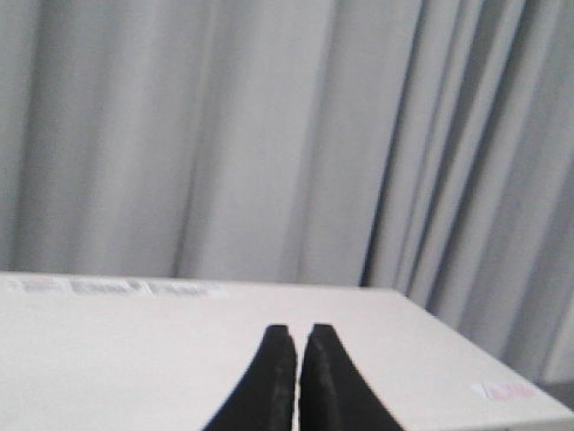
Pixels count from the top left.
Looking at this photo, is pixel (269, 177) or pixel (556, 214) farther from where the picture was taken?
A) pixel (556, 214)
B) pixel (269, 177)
A
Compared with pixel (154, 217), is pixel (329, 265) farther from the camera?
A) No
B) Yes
B
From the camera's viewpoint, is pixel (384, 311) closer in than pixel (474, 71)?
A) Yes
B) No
A
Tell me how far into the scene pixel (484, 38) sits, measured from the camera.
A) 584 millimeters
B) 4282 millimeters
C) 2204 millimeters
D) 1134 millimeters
A
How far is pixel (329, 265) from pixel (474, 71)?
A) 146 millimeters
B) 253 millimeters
B
